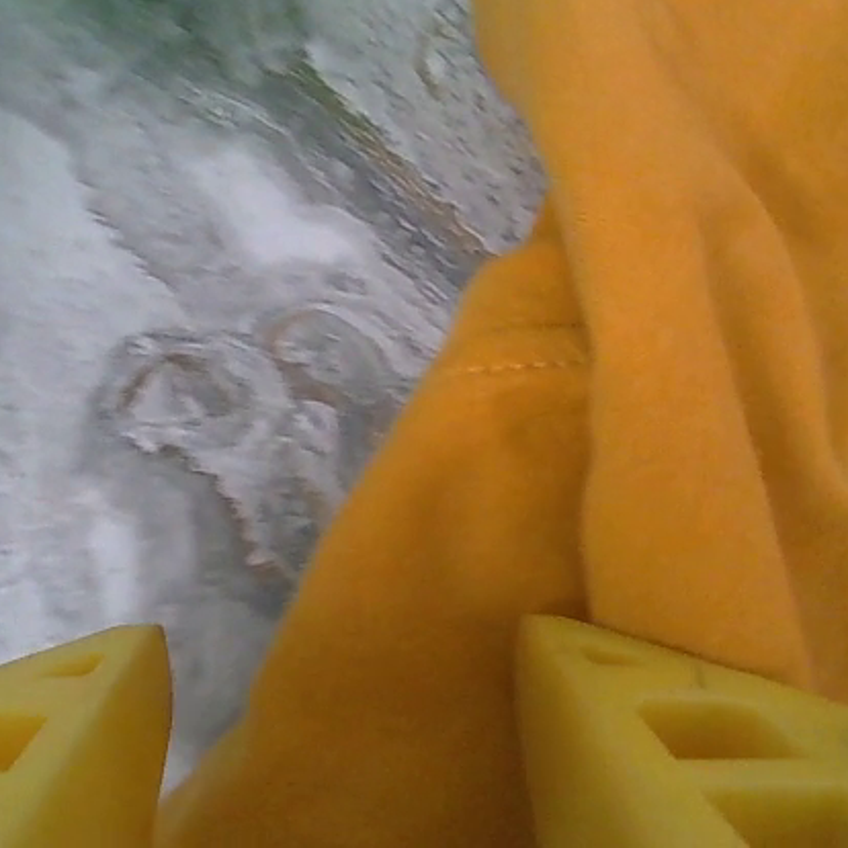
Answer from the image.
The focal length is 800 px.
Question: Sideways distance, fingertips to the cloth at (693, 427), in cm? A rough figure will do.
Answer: right 4 cm

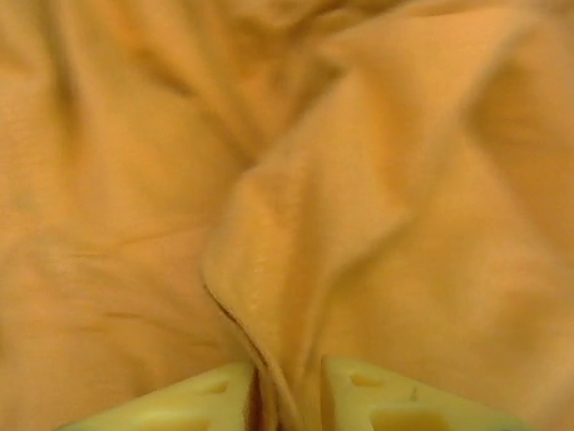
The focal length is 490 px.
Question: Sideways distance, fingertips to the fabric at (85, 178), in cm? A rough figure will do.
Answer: left 6 cm

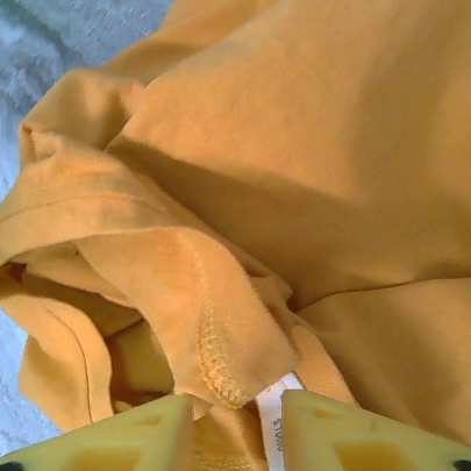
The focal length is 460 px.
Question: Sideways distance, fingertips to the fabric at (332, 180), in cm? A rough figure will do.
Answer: right 3 cm

